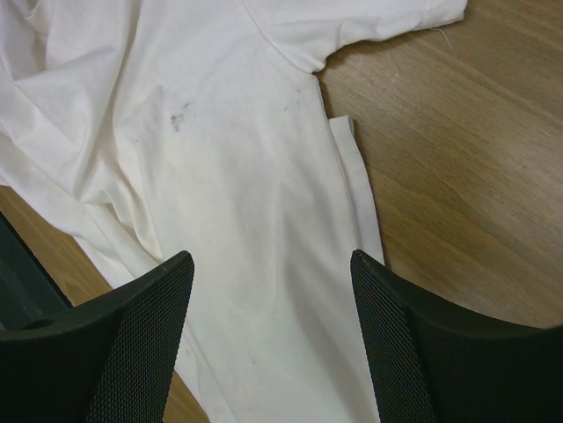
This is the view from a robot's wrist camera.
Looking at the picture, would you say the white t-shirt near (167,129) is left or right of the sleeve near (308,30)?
left
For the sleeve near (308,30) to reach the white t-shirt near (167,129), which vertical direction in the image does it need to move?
down
